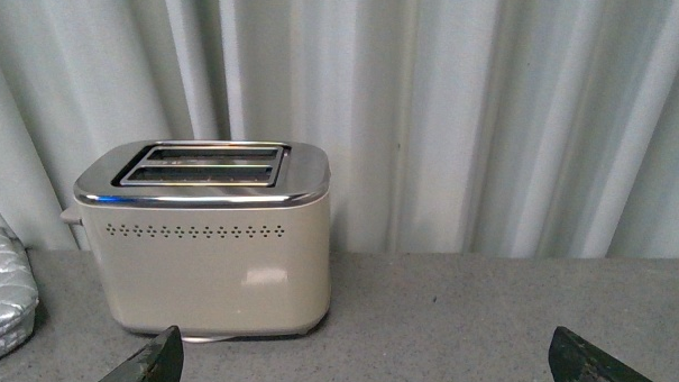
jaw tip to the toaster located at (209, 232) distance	34cm
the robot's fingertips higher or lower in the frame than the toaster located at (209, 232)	lower
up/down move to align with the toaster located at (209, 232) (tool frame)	14cm down
